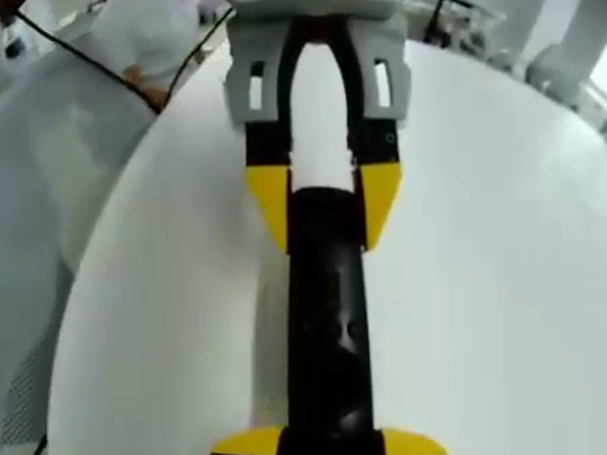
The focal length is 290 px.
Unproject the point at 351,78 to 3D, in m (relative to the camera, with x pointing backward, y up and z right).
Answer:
(-0.142, 0.082, 0.024)

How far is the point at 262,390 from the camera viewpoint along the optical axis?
0.15 metres

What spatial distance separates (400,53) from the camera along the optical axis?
0.425ft

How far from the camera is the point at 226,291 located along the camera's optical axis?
0.19 m

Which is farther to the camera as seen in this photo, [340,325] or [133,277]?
[133,277]

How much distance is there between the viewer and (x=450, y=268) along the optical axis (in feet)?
0.69

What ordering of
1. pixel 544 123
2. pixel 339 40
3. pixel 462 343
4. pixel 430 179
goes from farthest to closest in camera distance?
1. pixel 544 123
2. pixel 430 179
3. pixel 462 343
4. pixel 339 40

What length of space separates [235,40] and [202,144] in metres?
0.17

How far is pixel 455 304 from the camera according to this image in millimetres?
192

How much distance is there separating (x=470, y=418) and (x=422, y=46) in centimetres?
77.3

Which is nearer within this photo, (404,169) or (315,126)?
(404,169)

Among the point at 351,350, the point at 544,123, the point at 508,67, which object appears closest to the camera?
the point at 351,350

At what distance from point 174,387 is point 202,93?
1.156ft

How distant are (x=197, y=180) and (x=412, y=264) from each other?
19.6cm

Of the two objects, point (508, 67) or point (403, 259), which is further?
point (508, 67)

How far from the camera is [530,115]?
0.45m

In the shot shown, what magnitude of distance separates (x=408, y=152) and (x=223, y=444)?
0.30 metres

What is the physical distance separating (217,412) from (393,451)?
0.377 feet

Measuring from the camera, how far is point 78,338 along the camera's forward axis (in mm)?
157

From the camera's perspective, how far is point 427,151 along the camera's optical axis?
30.2 cm

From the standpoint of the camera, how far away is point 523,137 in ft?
1.23

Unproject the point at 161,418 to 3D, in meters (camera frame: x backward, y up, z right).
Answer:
(-0.135, -0.110, -0.091)

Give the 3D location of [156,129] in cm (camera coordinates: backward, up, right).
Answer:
(-30.0, 12.2, -17.0)
